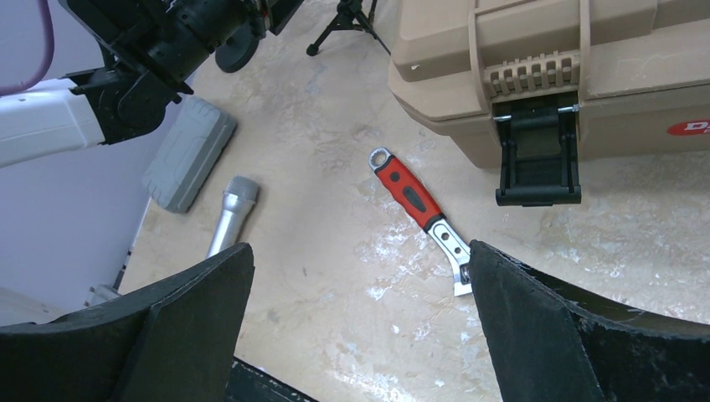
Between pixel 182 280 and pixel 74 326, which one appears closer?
pixel 74 326

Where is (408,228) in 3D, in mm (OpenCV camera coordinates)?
(55, 26, 433)

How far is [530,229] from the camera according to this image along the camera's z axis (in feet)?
1.201

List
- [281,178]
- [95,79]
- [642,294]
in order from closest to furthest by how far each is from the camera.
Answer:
1. [642,294]
2. [95,79]
3. [281,178]

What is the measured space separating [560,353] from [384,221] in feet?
1.208

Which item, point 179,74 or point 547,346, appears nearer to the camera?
point 547,346

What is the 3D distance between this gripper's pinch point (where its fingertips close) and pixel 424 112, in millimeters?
141

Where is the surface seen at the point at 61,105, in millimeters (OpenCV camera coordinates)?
(-270, -90, 323)

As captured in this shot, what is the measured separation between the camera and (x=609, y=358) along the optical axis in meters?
0.067

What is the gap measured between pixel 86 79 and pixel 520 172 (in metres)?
0.399

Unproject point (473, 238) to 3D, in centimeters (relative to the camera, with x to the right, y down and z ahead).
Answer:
(12.0, 3.5, 39.1)

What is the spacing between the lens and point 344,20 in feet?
1.684

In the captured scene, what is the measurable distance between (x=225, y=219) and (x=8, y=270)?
0.411 metres

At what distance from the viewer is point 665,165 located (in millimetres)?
324

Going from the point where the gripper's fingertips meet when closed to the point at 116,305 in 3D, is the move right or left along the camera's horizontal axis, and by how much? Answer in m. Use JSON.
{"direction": "left", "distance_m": 0.054}

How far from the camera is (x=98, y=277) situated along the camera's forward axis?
727 mm

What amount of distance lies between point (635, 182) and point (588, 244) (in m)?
0.070

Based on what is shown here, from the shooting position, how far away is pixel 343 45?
573mm

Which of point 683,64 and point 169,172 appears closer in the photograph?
point 683,64

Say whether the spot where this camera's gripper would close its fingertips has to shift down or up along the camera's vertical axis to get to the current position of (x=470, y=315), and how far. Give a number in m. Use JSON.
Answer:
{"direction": "down", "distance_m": 0.086}

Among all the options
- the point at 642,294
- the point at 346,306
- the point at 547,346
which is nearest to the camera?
the point at 547,346

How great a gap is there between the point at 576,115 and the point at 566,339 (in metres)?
0.194

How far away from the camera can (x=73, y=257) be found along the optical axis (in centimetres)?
68.7

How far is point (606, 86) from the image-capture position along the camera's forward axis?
0.637 feet

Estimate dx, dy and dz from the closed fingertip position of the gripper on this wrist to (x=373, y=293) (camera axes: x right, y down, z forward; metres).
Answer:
(0.015, 0.078, 0.284)

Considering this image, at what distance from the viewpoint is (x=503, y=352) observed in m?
0.115

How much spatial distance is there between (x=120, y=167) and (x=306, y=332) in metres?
0.555
